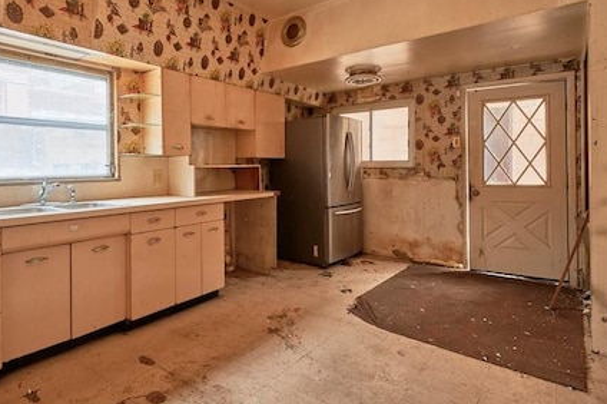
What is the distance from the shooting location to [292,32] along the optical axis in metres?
3.73

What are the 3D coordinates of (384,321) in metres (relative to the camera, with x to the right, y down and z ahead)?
(0.58, 0.88, 2.94)

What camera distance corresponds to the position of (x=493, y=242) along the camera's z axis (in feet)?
14.1

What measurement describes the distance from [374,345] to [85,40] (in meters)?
2.94

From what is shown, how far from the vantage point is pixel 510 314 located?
3164mm

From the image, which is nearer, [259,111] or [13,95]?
[13,95]

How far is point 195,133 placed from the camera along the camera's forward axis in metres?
3.73

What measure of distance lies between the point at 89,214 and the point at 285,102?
3061 millimetres

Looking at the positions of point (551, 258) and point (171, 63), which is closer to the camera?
point (171, 63)

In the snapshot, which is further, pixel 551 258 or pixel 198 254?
pixel 551 258

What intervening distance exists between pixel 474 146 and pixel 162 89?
3.38 metres

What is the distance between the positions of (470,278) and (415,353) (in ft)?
6.29

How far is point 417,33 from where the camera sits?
3.00 meters

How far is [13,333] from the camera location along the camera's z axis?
76.6 inches

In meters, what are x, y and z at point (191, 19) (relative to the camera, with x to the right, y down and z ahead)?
(-1.05, -1.70, 3.15)

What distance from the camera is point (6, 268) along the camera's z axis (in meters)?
1.89

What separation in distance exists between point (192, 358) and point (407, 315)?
1.69 metres

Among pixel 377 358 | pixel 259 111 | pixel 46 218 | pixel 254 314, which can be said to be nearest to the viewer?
pixel 46 218

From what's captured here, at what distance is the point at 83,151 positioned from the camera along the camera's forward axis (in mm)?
2791

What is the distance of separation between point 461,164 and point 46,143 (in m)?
4.16

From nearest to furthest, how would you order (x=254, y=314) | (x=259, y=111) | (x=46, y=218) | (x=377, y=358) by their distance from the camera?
(x=46, y=218)
(x=377, y=358)
(x=254, y=314)
(x=259, y=111)

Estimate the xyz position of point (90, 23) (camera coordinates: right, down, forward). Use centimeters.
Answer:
(-158, -132, 243)

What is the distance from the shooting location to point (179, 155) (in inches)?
126
